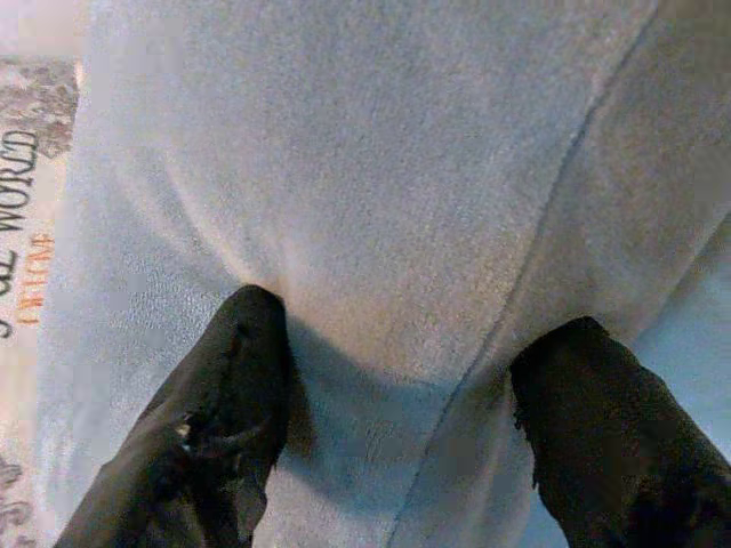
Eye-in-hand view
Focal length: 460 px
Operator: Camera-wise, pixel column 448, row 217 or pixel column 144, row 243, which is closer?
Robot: pixel column 448, row 217
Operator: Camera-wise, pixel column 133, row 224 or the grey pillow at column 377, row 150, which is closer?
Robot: the grey pillow at column 377, row 150
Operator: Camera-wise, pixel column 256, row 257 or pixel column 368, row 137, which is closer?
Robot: pixel column 368, row 137
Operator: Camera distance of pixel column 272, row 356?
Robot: approx. 0.08 meters
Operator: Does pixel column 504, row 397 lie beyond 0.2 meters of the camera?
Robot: no
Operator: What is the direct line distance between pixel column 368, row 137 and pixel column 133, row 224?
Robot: approx. 0.07 meters
